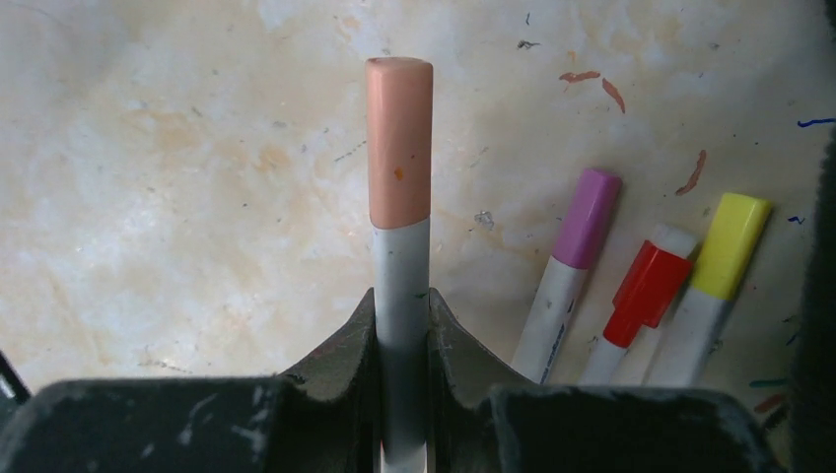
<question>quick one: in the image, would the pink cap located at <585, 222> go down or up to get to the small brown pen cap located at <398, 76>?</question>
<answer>up</answer>
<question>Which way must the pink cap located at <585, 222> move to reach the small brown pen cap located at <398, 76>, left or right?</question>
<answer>left</answer>
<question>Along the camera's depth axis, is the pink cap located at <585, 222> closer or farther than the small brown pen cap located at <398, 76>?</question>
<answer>farther</answer>
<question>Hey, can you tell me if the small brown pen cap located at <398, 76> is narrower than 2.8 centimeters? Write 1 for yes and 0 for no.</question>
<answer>1</answer>
